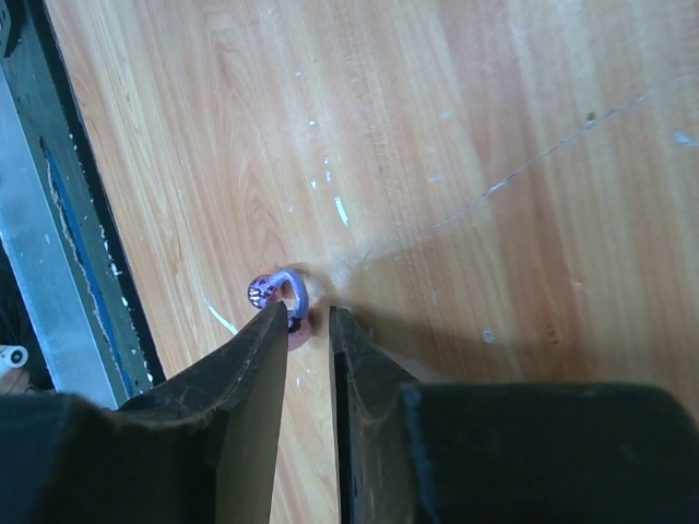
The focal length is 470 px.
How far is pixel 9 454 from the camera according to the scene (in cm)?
3.0

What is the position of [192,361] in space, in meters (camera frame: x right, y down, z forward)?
(-0.089, 0.057, 0.262)

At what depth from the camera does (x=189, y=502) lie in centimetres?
5.9

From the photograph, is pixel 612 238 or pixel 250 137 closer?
pixel 612 238

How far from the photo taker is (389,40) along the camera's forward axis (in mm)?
110

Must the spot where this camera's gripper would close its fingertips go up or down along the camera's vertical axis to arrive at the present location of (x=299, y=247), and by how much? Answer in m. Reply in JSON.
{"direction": "up", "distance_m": 0.022}

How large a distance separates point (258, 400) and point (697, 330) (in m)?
0.08

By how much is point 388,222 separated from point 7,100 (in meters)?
0.45

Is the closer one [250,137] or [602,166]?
[602,166]

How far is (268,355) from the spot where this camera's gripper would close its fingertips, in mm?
38

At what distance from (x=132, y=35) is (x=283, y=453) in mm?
200

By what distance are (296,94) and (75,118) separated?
0.24 meters

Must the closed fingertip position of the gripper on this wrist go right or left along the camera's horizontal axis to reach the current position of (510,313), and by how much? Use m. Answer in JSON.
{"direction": "right", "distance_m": 0.050}

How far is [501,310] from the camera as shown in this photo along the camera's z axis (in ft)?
0.36

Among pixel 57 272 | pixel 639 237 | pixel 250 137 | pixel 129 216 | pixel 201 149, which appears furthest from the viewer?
pixel 57 272

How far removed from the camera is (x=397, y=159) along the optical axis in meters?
0.12

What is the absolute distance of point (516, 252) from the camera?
103mm

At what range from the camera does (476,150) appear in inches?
4.03

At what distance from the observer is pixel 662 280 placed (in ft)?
0.28

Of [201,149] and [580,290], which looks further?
[201,149]

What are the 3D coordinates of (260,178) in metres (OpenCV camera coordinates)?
(-0.031, -0.029, 0.163)

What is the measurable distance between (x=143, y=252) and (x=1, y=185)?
43.6 centimetres

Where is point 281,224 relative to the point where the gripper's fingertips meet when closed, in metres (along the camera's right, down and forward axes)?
(-0.010, -0.030, 0.013)

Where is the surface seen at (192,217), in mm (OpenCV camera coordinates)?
(-72, -20, 211)

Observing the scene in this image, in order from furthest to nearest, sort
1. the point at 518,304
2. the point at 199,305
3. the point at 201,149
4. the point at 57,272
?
the point at 57,272 > the point at 199,305 > the point at 201,149 > the point at 518,304

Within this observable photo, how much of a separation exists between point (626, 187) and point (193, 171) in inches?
6.44

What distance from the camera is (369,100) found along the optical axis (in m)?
0.12
